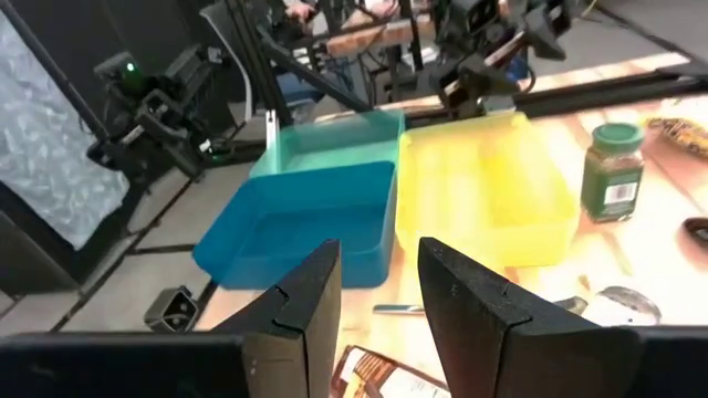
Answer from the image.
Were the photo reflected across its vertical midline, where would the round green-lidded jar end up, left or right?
left

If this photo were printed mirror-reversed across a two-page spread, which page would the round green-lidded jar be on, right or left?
left

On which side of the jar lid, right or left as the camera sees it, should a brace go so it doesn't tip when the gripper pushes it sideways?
right

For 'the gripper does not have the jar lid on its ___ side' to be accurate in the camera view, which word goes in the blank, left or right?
left

